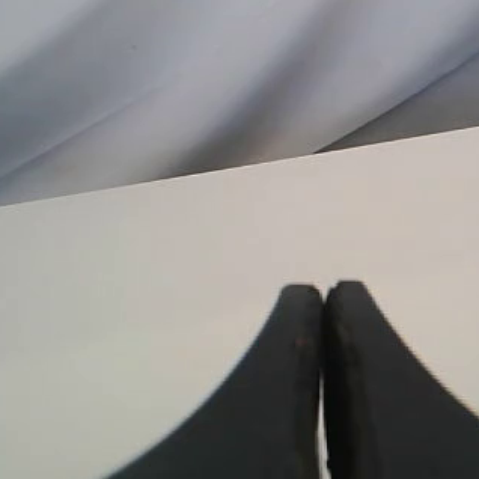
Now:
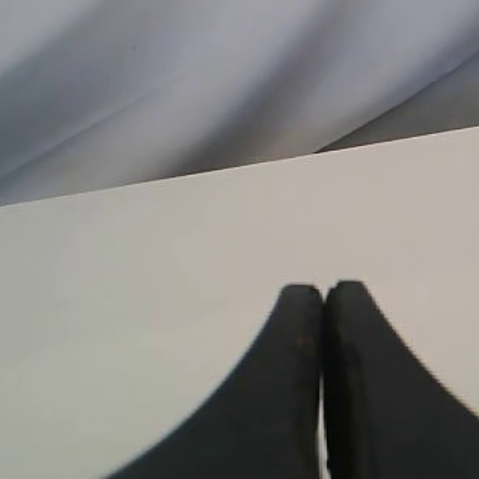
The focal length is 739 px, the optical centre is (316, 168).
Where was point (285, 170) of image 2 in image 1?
[285, 170]
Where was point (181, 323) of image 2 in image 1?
[181, 323]
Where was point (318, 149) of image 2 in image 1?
[319, 149]
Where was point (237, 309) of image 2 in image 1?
[237, 309]
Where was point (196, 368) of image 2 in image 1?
[196, 368]
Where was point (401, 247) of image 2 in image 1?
[402, 247]
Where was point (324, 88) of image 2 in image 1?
[324, 88]
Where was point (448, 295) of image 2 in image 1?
[449, 295]
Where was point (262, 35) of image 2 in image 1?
[262, 35]
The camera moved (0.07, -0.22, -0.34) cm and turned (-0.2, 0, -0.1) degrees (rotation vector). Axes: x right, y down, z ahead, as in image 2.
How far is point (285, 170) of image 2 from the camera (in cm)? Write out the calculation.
Same point in image 1: (285, 170)
Lens distortion: small
Without the rotation = (285, 170) rotated by (0.2, 0, 0.1) degrees = (285, 167)
Parallax in y = 167 - 170 = -3 px, too small to triangulate
Depth: about 70.0 cm
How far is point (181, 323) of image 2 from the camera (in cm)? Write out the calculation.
Same point in image 1: (181, 323)
Lens distortion: small
Without the rotation = (181, 323) rotated by (0.2, 0, 0.1) degrees = (181, 320)
Parallax in y = 320 - 323 = -3 px, too small to triangulate
Depth: about 51.4 cm
